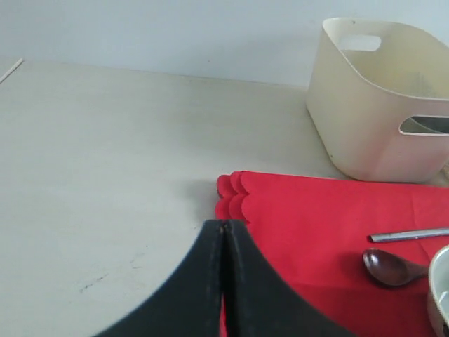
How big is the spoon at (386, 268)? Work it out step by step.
Actual size ≈ 5.7 cm
Edge pixels: (363, 259), (415, 279)
Size in the image = √((415 - 363)² + (279 - 259)²) = 56 px
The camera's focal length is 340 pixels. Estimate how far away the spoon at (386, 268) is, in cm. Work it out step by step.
Distance = focal length · actual size / size in the image = 340 · 5.7 / 56 = 34.6 cm
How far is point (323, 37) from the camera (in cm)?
52.5
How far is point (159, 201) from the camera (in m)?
0.43
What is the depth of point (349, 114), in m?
0.45
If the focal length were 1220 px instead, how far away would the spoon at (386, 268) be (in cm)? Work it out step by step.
Distance = focal length · actual size / size in the image = 1220 · 5.7 / 56 = 124.2 cm
